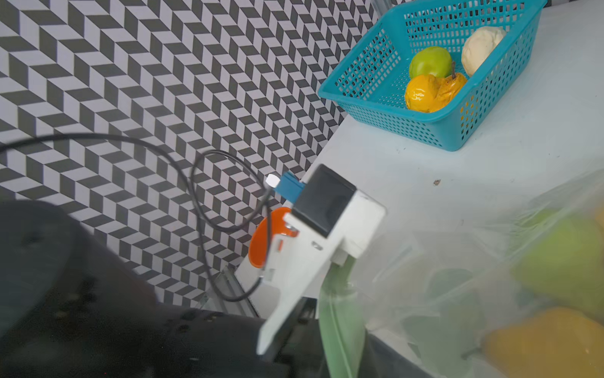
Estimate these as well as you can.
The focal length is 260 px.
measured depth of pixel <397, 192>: 390 millimeters
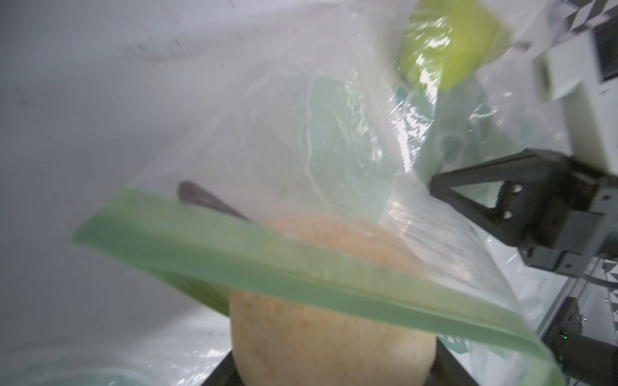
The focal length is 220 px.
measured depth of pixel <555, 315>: 352 millimeters
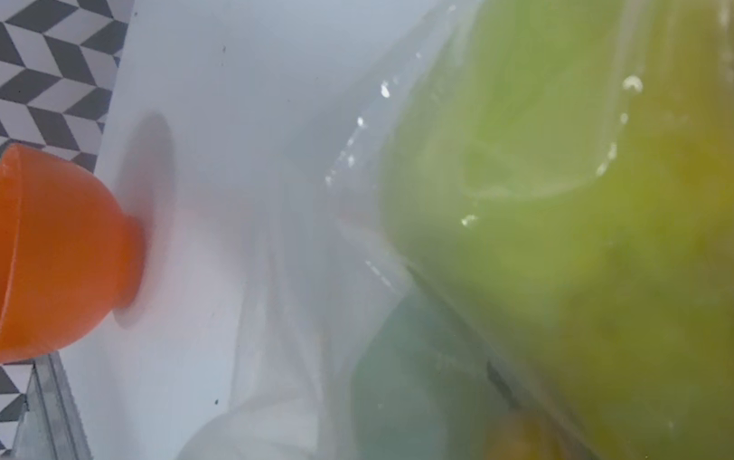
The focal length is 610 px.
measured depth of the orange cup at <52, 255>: 361 millimeters
